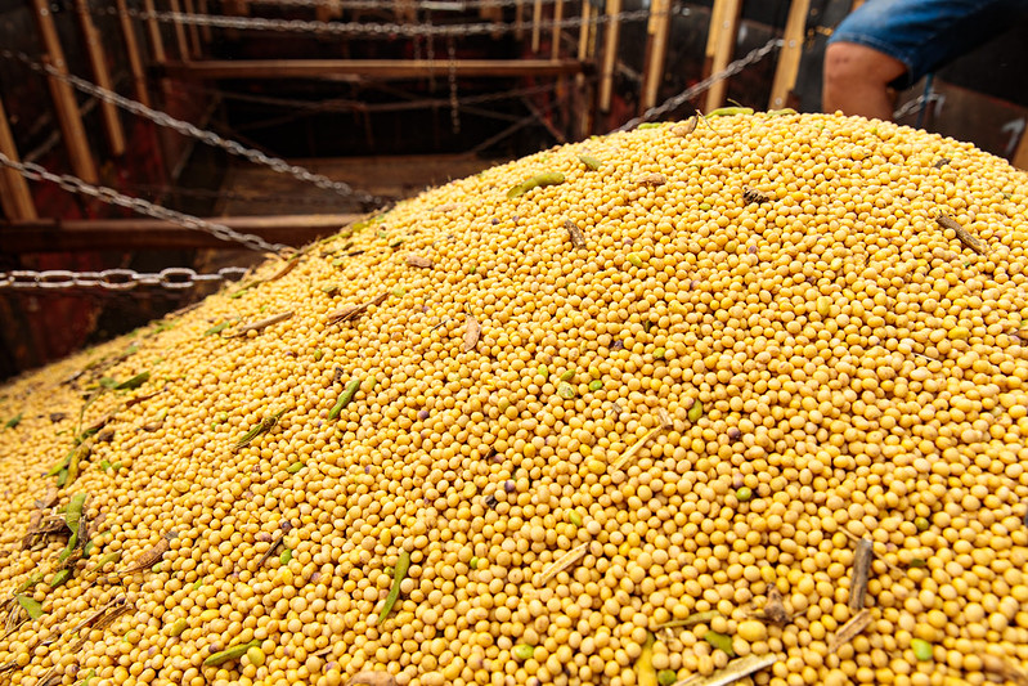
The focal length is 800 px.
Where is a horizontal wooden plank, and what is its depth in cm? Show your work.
Location: (373, 67)
Opposite edges: (157, 67), (586, 67)
Size in pixels = 586 − 157 = 429 px
Real size ≈ 194.5 cm
Depth = focal length × real size ÷ size in pixels = 800 × 194.5 ÷ 429 = 362.7 cm
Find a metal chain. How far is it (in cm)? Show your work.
Location: (704, 84)
Opposite edges: (613, 131), (782, 40)
Size in pixels = √((782 − 613)² + (131 − 40)²) = 192 px
Real size ≈ 59.1 cm
Depth = focal length × real size ÷ size in pixels = 800 × 59.1 ÷ 192 = 246.2 cm
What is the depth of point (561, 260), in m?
1.363
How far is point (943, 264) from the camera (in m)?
1.227
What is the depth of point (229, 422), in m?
1.386
